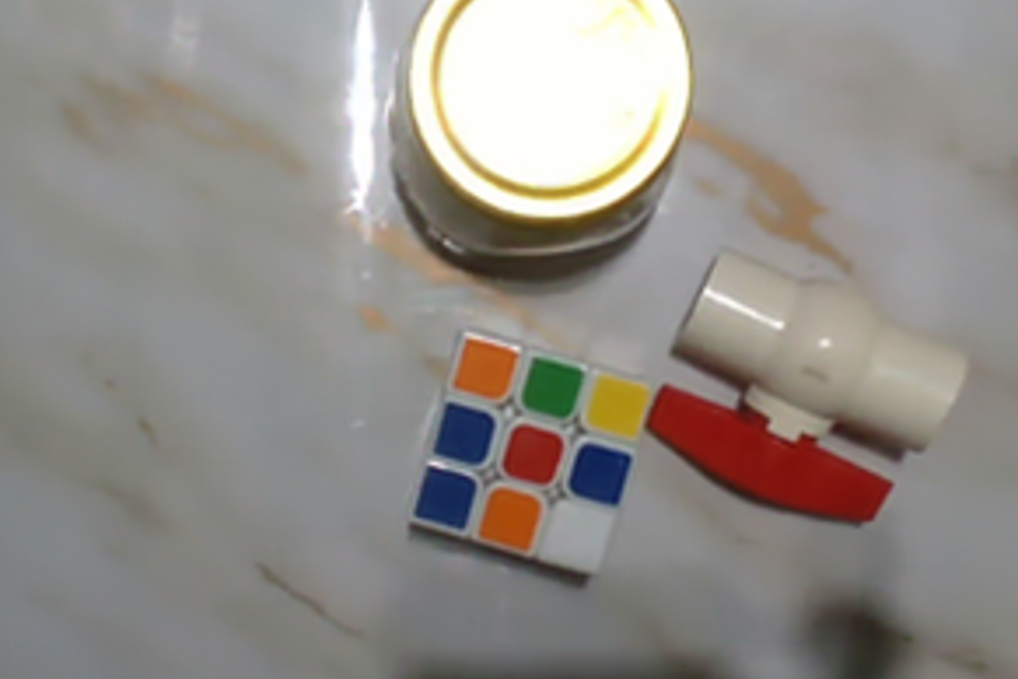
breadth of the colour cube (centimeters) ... 5.4
